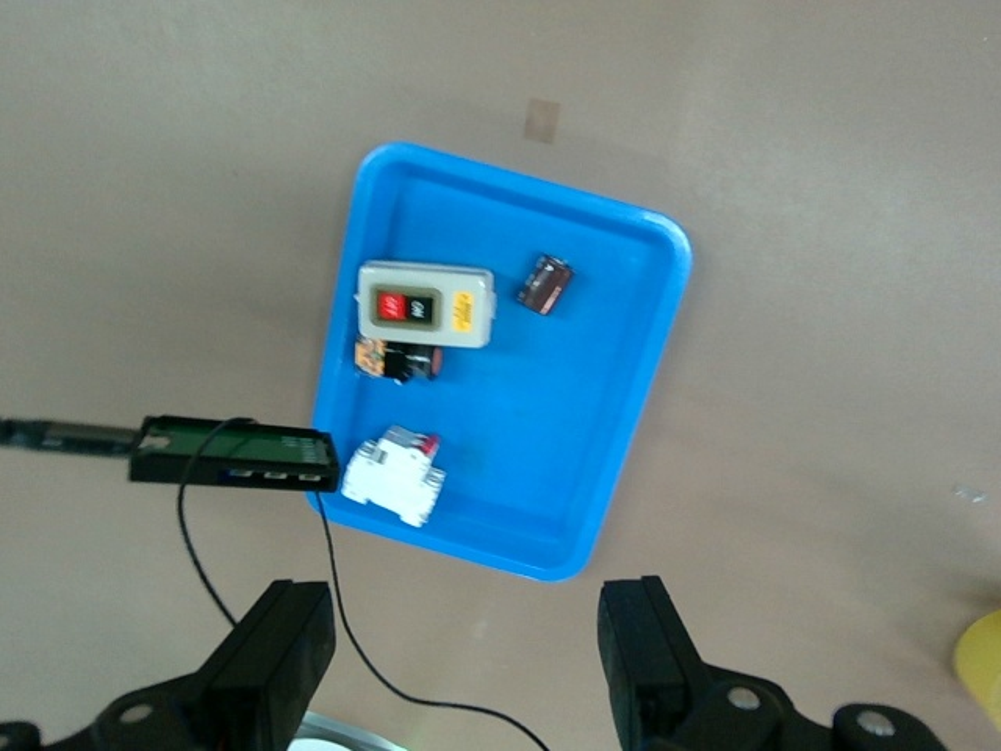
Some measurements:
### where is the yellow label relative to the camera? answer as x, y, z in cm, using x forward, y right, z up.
(45.7, -3.4, 6.1)

